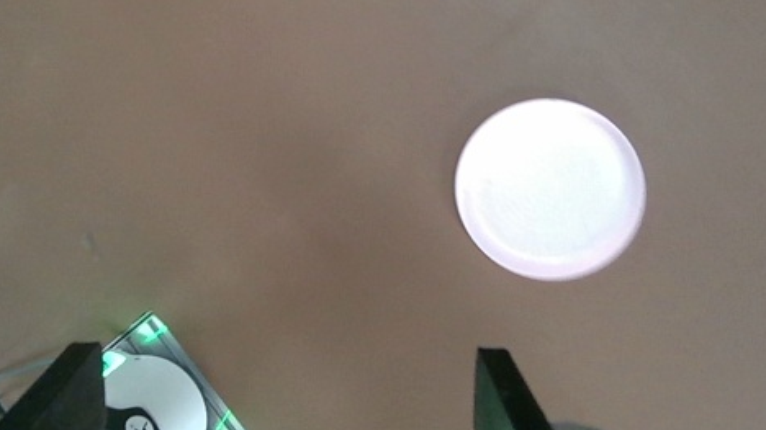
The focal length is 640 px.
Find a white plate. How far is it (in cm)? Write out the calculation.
Position in the image: (550, 187)
Edges: (455, 189), (644, 189)
Apparent span = 644 − 455 = 189 px
Real span ≈ 18.7 cm
Distance from the camera = focal length × real span ÷ apparent span = 640 × 18.7 ÷ 189 = 63.3 cm
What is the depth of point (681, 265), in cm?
63.9
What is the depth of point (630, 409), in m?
0.658
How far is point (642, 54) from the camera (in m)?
0.636
